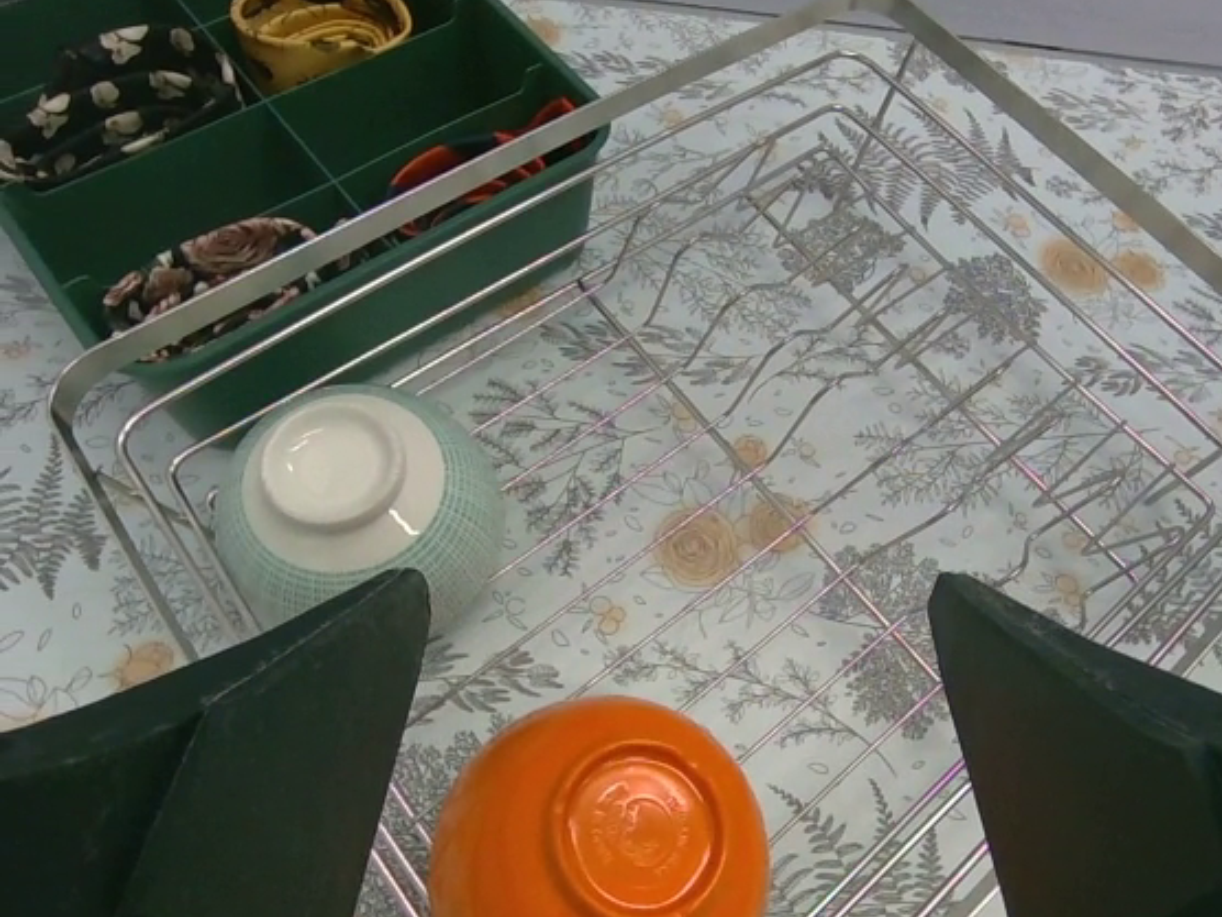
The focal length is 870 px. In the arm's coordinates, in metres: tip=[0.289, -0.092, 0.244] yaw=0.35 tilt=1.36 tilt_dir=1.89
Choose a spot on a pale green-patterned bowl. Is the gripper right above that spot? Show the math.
Pale green-patterned bowl: pixel (354, 482)
Going straight down, the gripper lands at: (616, 745)
Gap right in the picture ≈ -0.095 m
Gap up in the picture ≈ 0.087 m
Picture right, in the arm's axes = (cos(yaw), sin(yaw)) = (cos(0.35), sin(0.35)) = (0.939, 0.343)
Picture up, in the arm's axes = (-sin(yaw), cos(yaw)) = (-0.343, 0.939)
Move = gap right * picture right + gap up * picture up = -0.095 * (0.939, 0.343) + 0.087 * (-0.343, 0.939) = (-0.119, 0.049) m
Target = tip + move = (0.289, -0.092) + (-0.119, 0.049) = (0.170, -0.043) m
Length of the move = sqrt((-0.119)^2 + 0.049^2) = 0.129 m
Lined up (within 0.02 m)? 0.129 >= 0.02, so no
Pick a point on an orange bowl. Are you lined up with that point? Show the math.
Orange bowl: pixel (598, 856)
Going straight down, the gripper lands at: (616, 745)
Gap right in the picture ≈ -0.003 m
Gap up in the picture ≈ -0.033 m
Picture right, in the arm's axes = (cos(yaw), sin(yaw)) = (cos(0.35), sin(0.35)) = (0.939, 0.343)
Picture up, in the arm's axes = (-sin(yaw), cos(yaw)) = (-0.343, 0.939)
Move = gap right * picture right + gap up * picture up = -0.003 * (0.939, 0.343) + (-0.033) * (-0.343, 0.939) = (0.009, -0.032) m
Target = tip + move = (0.289, -0.092) + (0.009, -0.032) = (0.298, -0.124) m
Length of the move = sqrt(0.009^2 + (-0.032)^2) = 0.033 m
Lined up (within 0.02 m)? 0.033 >= 0.02, so no
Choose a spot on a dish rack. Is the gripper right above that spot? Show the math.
Dish rack: pixel (847, 359)
Going straight down, the gripper lands at: (616, 745)
Gap right in the picture ≈ 0.117 m
Gap up in the picture ≈ 0.216 m
Picture right, in the arm's axes = (cos(yaw), sin(yaw)) = (cos(0.35), sin(0.35)) = (0.939, 0.343)
Picture up, in the arm's axes = (-sin(yaw), cos(yaw)) = (-0.343, 0.939)
Move = gap right * picture right + gap up * picture up = 0.117 * (0.939, 0.343) + 0.216 * (-0.343, 0.939) = (0.036, 0.243) m
Target = tip + move = (0.289, -0.092) + (0.036, 0.243) = (0.325, 0.151) m
Length of the move = sqrt(0.036^2 + 0.243^2) = 0.246 m
Lined up (within 0.02 m)? 0.246 >= 0.02, so no
